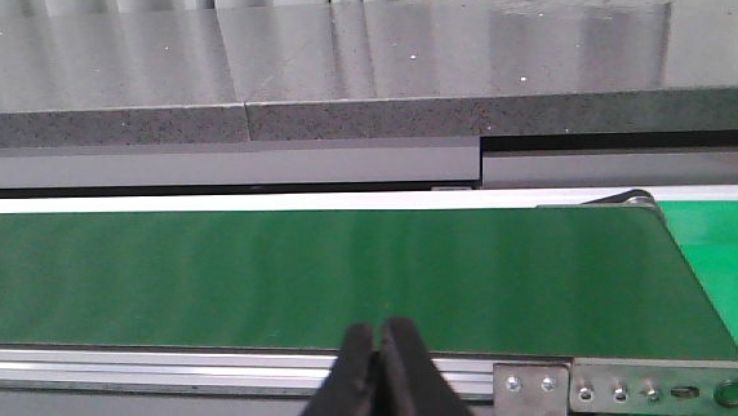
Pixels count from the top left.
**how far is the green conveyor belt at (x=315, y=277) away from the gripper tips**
254 millimetres

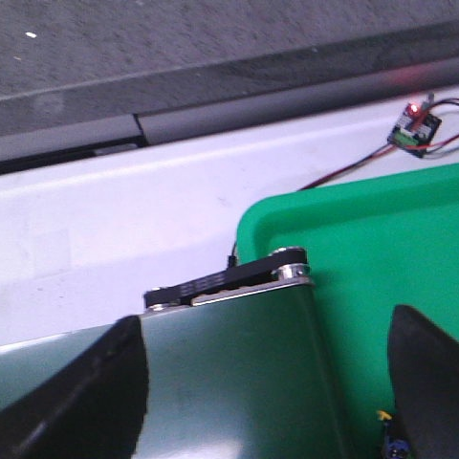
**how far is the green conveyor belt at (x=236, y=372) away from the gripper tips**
173 millimetres

